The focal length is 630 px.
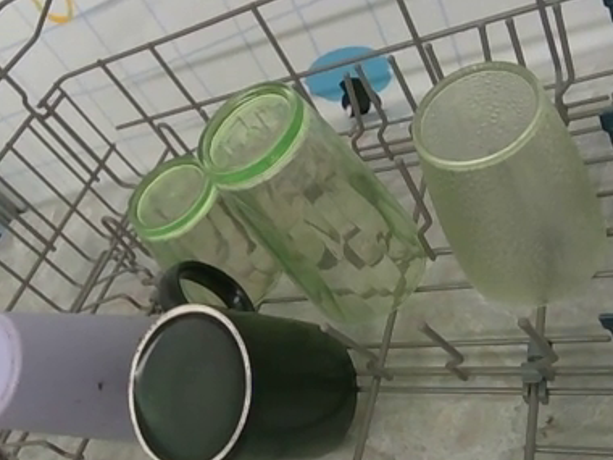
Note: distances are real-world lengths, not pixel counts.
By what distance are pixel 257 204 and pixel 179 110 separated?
312 mm

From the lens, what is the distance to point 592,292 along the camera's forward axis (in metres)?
0.366

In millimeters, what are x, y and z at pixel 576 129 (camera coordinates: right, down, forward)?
(185, -69, 434)

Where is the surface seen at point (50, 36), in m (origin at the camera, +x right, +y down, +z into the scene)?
(-0.276, -0.209, 0.686)

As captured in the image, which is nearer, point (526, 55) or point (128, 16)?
point (526, 55)

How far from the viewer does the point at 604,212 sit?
0.400 m

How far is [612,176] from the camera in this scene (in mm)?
415

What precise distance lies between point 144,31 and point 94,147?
8.36 inches

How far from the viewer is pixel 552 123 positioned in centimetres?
26.1

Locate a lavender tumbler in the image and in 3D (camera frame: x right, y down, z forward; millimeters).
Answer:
(45, 373), at (-138, 76, 331)

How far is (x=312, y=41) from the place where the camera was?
612mm

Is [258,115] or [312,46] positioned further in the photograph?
[312,46]

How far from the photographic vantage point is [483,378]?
0.362m

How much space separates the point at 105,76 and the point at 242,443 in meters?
0.547

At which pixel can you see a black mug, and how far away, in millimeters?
(247,389), 276 millimeters

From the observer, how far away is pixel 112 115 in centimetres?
75.5

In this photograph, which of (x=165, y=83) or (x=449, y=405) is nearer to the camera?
(x=449, y=405)

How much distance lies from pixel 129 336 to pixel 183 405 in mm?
105

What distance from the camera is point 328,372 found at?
0.334 metres
